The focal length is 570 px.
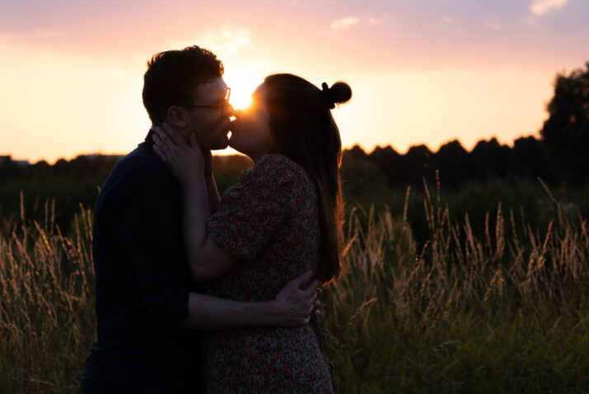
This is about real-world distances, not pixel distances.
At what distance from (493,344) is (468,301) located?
1234 mm

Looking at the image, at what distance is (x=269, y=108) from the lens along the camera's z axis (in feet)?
6.94

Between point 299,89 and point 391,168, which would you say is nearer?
point 299,89

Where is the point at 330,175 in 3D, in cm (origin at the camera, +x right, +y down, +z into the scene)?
(13, -8, 213)

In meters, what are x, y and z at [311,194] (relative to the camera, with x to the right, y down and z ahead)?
(0.06, -0.01, 1.95)

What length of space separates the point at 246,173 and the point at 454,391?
104 inches

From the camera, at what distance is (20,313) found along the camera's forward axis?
4.97 metres

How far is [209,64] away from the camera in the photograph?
209cm

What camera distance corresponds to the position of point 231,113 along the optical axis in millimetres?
2181

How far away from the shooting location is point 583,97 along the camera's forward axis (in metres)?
37.0

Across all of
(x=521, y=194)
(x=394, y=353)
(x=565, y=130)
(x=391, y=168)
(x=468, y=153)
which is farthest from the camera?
(x=565, y=130)

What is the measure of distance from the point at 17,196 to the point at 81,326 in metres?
7.18

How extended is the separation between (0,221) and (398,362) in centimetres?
816

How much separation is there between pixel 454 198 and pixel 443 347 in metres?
5.09

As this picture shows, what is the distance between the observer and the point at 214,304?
1851mm

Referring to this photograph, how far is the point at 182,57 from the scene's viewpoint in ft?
6.68

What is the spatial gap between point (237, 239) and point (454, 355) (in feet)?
9.21

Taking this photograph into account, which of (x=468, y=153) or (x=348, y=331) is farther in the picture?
(x=468, y=153)

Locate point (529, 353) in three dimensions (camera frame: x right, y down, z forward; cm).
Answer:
(178, 118, 431)

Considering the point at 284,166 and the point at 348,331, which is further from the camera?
the point at 348,331

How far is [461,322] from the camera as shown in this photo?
466cm

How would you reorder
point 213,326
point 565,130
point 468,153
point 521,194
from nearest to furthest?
point 213,326 < point 521,194 < point 468,153 < point 565,130

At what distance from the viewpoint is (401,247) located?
705cm
